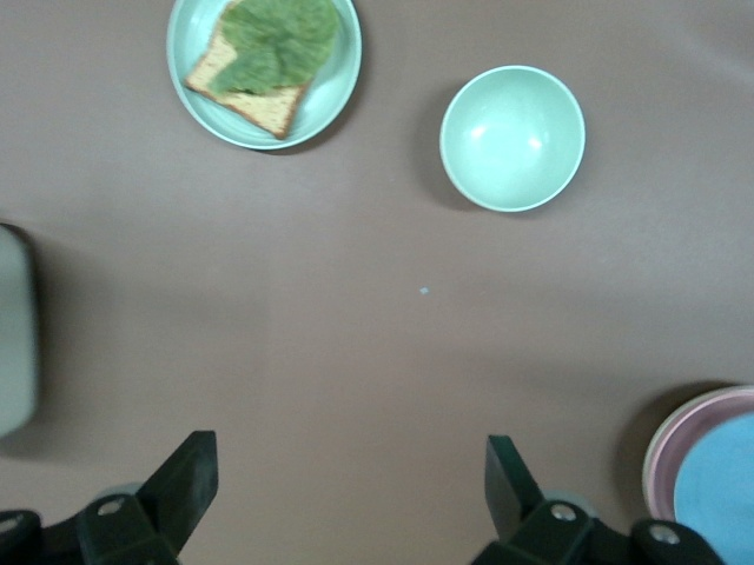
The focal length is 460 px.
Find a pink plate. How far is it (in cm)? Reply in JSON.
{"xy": [674, 438], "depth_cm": 48.0}
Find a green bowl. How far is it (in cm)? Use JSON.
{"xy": [513, 139], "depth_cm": 47.4}
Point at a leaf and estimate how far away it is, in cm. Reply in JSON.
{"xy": [264, 65], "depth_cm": 45.1}
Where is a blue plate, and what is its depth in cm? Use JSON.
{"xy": [721, 494], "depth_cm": 47.7}
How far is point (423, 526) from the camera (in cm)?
54.4
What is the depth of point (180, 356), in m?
0.53
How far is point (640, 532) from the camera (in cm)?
9.7
